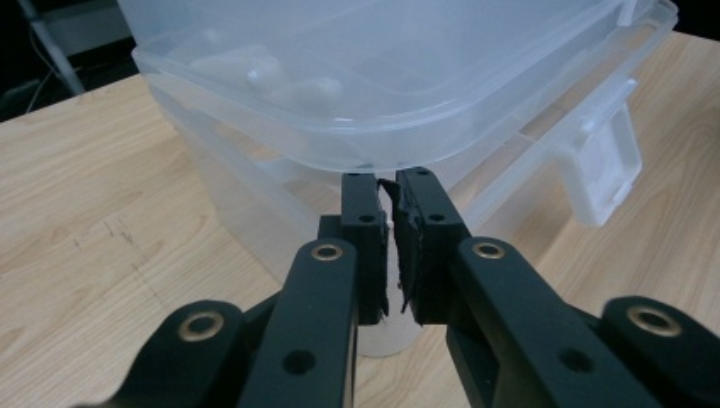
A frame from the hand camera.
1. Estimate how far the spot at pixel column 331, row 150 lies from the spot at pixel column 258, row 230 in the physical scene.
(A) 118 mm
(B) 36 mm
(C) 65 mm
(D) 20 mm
A
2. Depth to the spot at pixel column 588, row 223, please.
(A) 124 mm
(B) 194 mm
B
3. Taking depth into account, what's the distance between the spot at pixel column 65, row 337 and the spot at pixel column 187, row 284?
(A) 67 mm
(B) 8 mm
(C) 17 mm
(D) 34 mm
A
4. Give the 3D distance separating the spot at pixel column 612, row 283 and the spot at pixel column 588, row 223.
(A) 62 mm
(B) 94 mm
A
